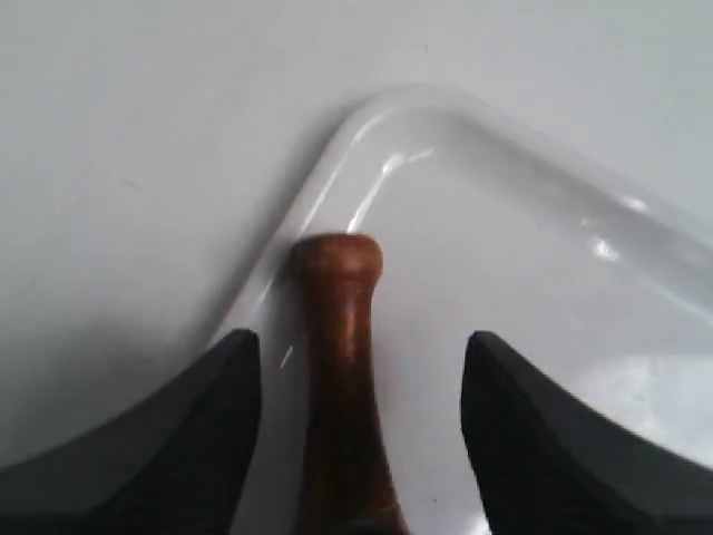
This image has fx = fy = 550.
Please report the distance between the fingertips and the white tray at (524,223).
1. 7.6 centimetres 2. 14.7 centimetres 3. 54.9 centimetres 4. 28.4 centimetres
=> 1.
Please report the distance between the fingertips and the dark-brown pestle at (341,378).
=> 1.1 centimetres.
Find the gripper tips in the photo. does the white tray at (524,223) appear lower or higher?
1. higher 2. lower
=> 1.
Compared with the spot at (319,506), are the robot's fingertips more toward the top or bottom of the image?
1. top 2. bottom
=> 1.
